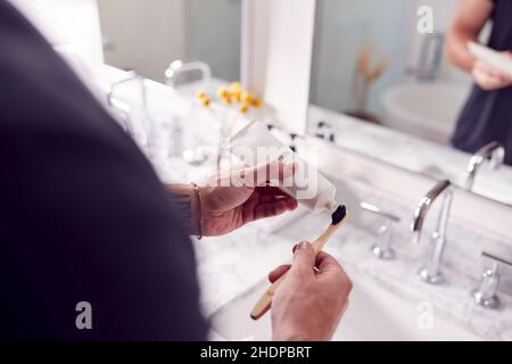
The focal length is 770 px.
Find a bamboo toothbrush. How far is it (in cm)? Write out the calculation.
Position in the image: (316, 248)
Edge pixels: (252, 317), (346, 209)
Size in pixels = √((346 - 252)² + (317 - 209)²) = 143 px
Real size ≈ 17.7 cm
Depth = focal length · real size / size in pixels = 770 · 17.7 / 143 = 95.3 cm
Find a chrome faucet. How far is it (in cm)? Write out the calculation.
Position in the image: (438, 233)
Edge pixels: (429, 282), (438, 182)
Size in pixels = √((438 - 429)² + (282 - 182)²) = 100 px
Real size ≈ 15.6 cm
Depth = focal length · real size / size in pixels = 770 · 15.6 / 100 = 120.1 cm
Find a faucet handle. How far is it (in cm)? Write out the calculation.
Position in the image: (382, 232)
Edge pixels: (377, 206), (388, 259)
Size in pixels = √((388 - 377)² + (259 - 206)²) = 54 px
Real size ≈ 9.0 cm
Depth = focal length · real size / size in pixels = 770 · 9.0 / 54 = 128.3 cm
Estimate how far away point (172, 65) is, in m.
1.565
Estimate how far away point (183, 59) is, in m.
1.568
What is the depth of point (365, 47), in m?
1.275
